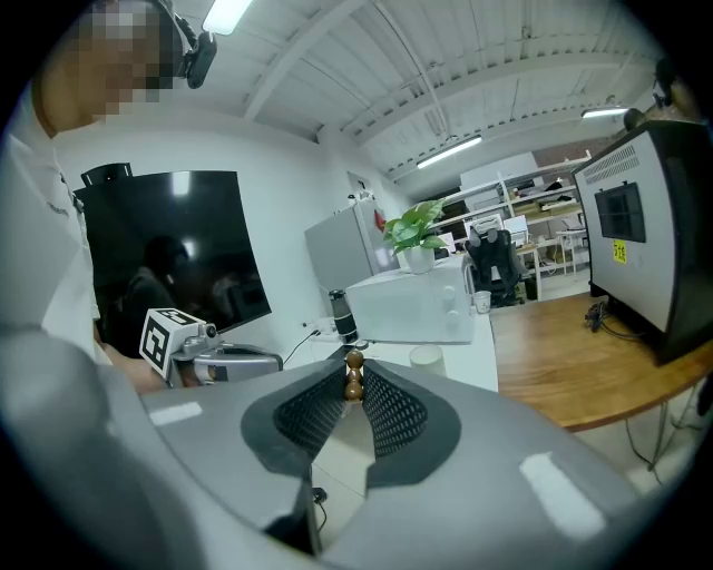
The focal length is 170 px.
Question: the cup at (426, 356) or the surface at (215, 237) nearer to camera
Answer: the cup at (426, 356)

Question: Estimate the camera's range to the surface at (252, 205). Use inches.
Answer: 41.0 inches

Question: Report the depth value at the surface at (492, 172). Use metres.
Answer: 2.816 metres

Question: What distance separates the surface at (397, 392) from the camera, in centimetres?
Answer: 6.8 centimetres

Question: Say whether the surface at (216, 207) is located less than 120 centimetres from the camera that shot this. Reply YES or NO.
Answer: YES

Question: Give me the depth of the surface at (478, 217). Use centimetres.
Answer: 281.6 centimetres

